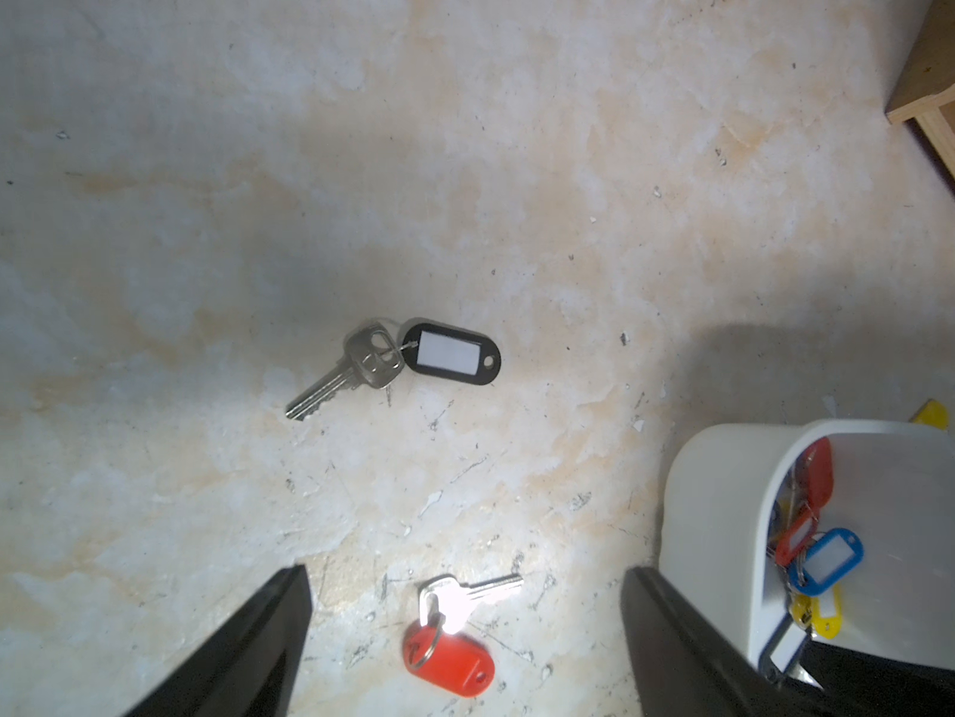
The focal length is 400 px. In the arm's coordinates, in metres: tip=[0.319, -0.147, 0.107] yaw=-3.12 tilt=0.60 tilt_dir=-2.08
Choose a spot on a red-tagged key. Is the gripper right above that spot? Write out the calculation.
Red-tagged key: at (450, 661)
Going straight down, the gripper lands at: (413, 483)
Gap right in the image: about 0.017 m
Gap up in the image: about -0.078 m
Image right, in the arm's axes = (cos(yaw), sin(yaw)) = (cos(-3.12), sin(-3.12)) = (-1.000, -0.022)
Image up, in the arm's axes = (-sin(yaw), cos(yaw)) = (0.022, -1.000)
Move = gap right * image right + gap up * image up = 0.017 * (-1.000, -0.022) + (-0.078) * (0.022, -1.000) = (-0.019, 0.078) m
Goal = tip + move = (0.319, -0.147) + (-0.019, 0.078) = (0.300, -0.069) m
Distance to move = sqrt((-0.019)^2 + 0.078^2) = 0.080 m
Lined up (within 0.02 m)? 0.080 >= 0.02, so no
